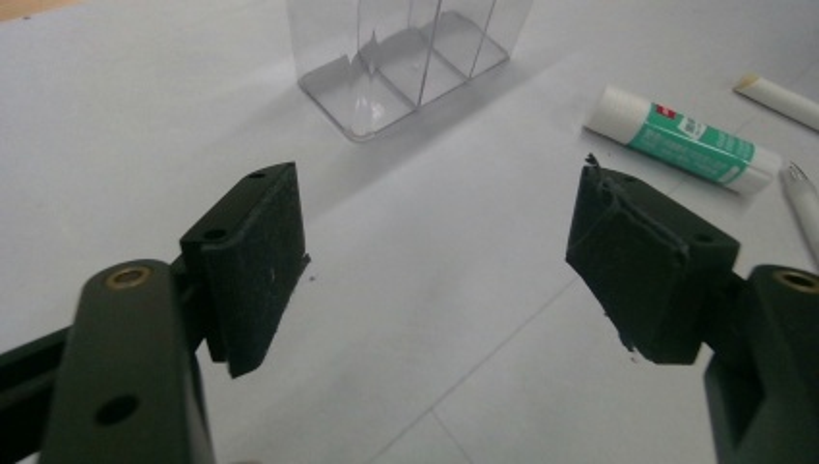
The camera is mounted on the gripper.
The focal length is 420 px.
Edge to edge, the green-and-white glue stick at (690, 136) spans 2.4 centimetres.
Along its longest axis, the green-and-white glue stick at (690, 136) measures 9.7 centimetres.
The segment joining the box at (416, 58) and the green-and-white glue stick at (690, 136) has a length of 14.9 centimetres.
